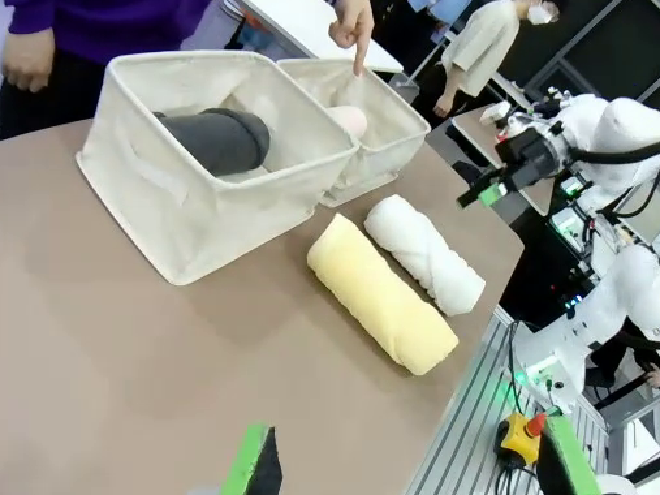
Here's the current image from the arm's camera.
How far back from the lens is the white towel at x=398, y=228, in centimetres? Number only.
69.5
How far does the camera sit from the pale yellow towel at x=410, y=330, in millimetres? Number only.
562
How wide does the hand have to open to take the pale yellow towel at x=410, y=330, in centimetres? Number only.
7.0
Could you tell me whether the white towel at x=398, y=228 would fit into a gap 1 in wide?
No
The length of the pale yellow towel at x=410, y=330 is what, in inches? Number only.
8.2
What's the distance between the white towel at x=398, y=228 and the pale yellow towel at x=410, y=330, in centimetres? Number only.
19.6
